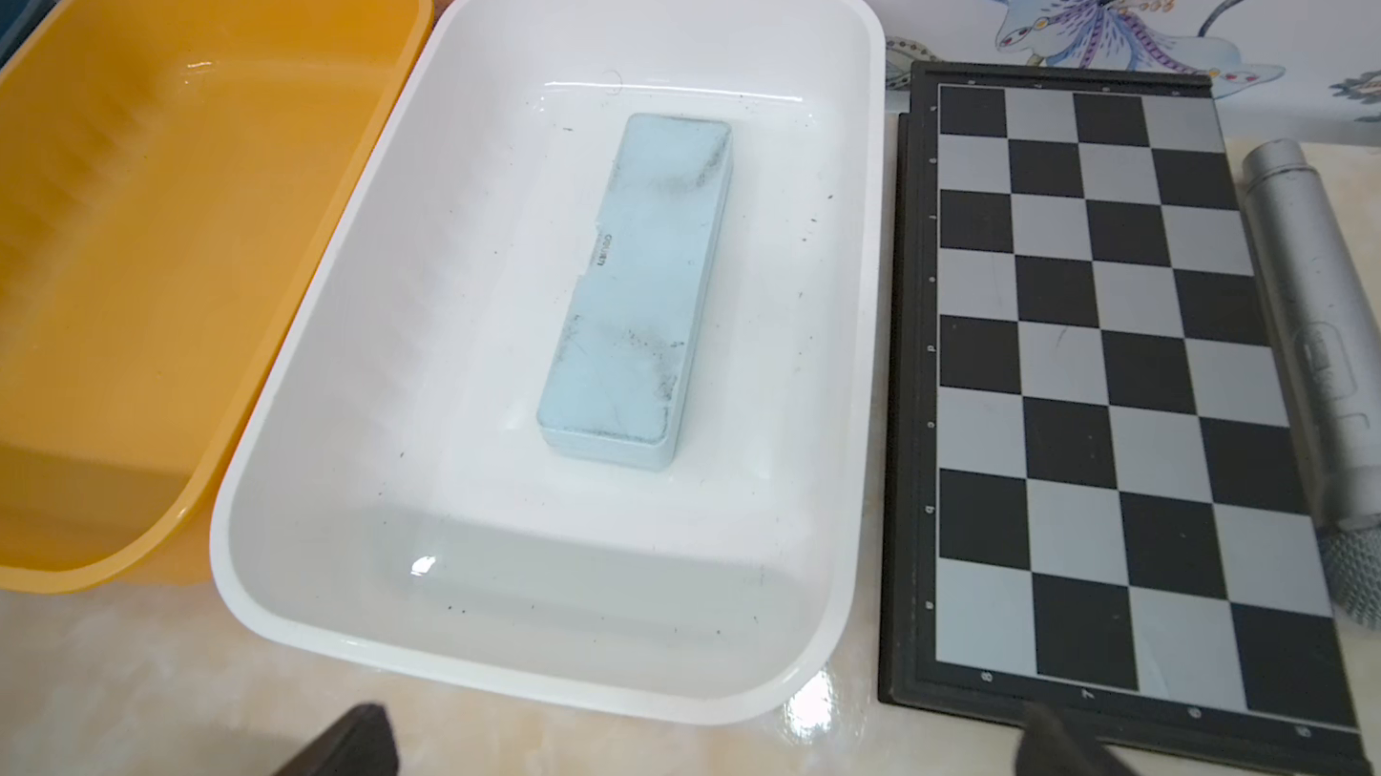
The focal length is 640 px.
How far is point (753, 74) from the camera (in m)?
0.399
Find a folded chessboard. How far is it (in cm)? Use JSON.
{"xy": [1101, 384], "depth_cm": 28.4}
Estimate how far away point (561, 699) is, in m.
0.215
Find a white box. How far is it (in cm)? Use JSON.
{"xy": [366, 391], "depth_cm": 32.0}
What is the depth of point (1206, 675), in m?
0.235
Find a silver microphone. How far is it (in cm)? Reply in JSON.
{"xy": [1339, 351], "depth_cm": 28.5}
